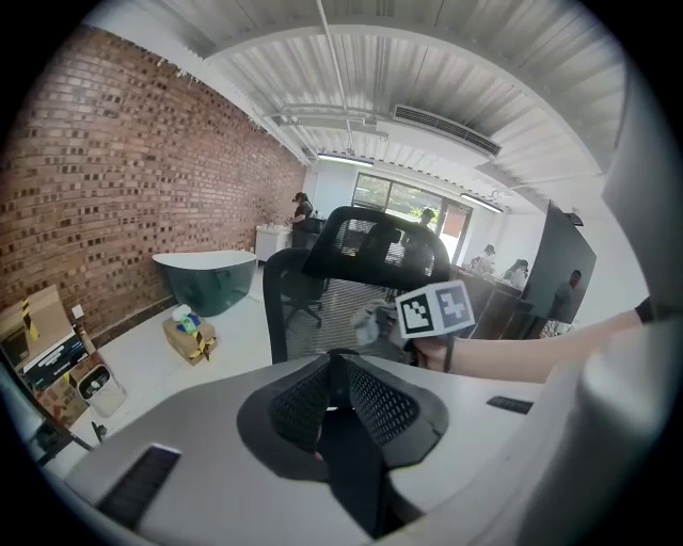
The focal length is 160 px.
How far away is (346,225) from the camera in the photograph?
0.998 feet

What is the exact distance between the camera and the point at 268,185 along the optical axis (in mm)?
2469

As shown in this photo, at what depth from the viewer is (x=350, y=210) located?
300 mm

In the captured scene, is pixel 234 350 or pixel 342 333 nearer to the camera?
pixel 342 333

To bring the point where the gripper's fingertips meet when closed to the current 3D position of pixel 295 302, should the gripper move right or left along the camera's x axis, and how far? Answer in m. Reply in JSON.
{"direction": "left", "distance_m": 0.115}

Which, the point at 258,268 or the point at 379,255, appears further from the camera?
the point at 258,268

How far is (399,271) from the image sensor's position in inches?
13.52

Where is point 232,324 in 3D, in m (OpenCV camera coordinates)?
(-1.067, 0.525, 1.347)

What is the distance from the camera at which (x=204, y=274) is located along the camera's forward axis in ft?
3.644

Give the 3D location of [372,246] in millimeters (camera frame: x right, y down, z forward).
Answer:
(64, -50, 326)

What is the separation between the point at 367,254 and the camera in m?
0.328

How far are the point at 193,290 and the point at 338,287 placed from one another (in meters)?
1.459

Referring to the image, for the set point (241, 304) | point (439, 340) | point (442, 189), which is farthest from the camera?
point (442, 189)

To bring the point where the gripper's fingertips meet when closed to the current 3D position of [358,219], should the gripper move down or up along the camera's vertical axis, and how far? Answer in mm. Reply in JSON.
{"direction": "up", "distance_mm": 156}

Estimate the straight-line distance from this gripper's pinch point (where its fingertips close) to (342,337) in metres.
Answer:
0.302

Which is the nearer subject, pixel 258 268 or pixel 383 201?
pixel 258 268

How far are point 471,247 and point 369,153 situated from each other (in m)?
3.353

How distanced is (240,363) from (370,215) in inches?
53.31

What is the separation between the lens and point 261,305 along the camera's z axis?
177.5cm

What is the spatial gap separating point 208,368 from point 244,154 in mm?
2482

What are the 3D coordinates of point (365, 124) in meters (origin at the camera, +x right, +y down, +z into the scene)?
(0.294, -1.843, 1.594)

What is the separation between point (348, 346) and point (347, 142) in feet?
11.716

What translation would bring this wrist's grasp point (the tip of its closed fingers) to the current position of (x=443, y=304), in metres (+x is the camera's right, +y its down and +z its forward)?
(0.125, -0.009, 0.079)

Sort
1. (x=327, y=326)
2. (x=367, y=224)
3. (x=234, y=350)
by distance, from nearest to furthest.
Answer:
(x=367, y=224)
(x=327, y=326)
(x=234, y=350)

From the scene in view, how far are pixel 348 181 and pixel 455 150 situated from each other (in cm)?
254.7

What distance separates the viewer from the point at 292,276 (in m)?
0.347

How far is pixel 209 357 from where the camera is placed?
0.932 meters
